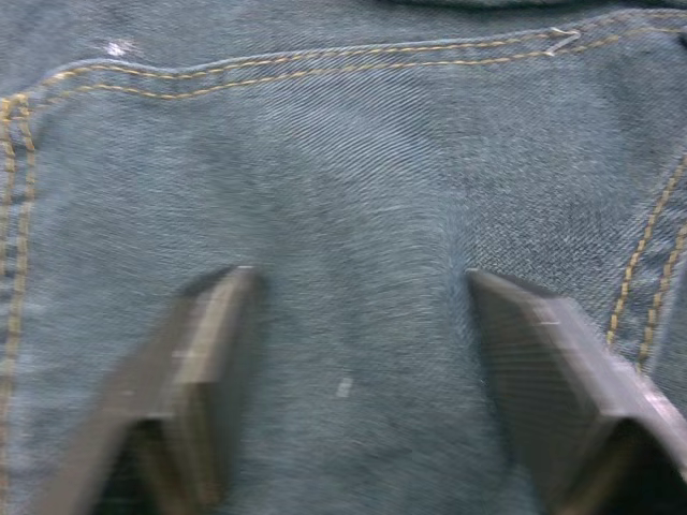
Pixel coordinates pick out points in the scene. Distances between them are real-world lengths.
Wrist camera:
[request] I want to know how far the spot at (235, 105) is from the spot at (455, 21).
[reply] Just about 6.3 centimetres.
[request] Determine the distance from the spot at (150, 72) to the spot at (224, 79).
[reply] Approximately 1.9 centimetres.
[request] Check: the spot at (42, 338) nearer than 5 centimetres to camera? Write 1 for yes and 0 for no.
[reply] 0
